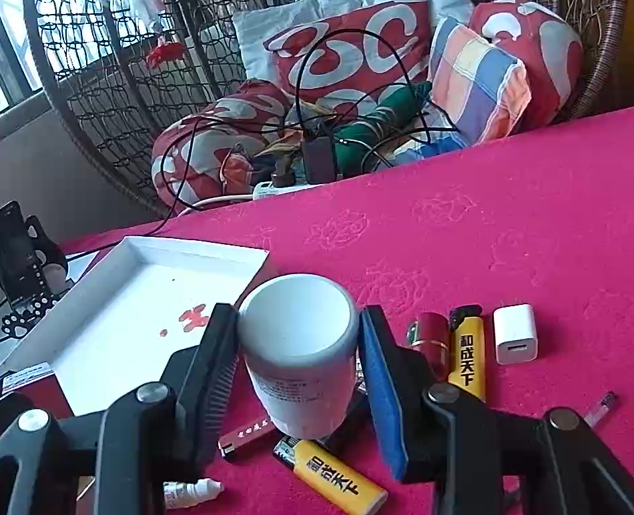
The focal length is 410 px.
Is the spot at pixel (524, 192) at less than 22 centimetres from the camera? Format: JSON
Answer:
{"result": false}
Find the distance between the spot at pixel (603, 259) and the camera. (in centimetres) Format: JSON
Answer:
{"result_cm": 26.4}
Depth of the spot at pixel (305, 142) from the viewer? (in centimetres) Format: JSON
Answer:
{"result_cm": 52.0}
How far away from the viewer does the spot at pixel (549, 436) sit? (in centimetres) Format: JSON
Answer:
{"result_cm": 6.5}
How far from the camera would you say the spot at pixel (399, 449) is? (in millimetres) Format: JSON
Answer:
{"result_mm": 70}
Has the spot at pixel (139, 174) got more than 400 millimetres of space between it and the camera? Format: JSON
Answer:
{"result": true}
